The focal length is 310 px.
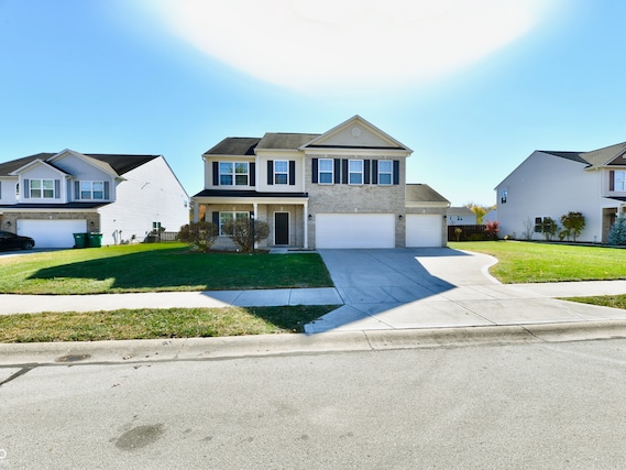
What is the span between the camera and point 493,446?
7.89 ft

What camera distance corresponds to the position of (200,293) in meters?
7.58

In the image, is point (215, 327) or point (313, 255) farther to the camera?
point (313, 255)

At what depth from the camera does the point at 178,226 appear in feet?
116

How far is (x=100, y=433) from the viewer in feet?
9.05

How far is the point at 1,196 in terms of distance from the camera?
26464 mm

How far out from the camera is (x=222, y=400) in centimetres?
319

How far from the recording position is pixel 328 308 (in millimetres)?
6109

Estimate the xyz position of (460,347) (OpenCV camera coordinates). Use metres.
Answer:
(2.16, 1.64, 4.40)

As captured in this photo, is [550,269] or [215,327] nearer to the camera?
[215,327]

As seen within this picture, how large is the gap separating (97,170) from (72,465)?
1059 inches

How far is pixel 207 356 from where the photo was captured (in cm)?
426

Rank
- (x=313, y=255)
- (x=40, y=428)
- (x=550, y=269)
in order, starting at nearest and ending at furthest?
(x=40, y=428), (x=550, y=269), (x=313, y=255)

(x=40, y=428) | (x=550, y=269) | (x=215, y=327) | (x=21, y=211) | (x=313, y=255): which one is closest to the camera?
(x=40, y=428)

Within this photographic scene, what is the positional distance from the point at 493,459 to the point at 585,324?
4244 millimetres

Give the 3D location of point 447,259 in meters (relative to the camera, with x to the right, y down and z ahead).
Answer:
(5.98, 1.07, 13.37)

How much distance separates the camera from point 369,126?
18.1m

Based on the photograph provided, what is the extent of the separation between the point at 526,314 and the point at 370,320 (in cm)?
300

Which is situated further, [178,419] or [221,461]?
[178,419]

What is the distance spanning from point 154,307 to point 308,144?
43.9 feet

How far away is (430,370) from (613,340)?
3251mm

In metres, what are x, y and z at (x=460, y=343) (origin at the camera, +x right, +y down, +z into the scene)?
(2.23, 1.64, 4.53)

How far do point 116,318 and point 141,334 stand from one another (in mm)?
1137
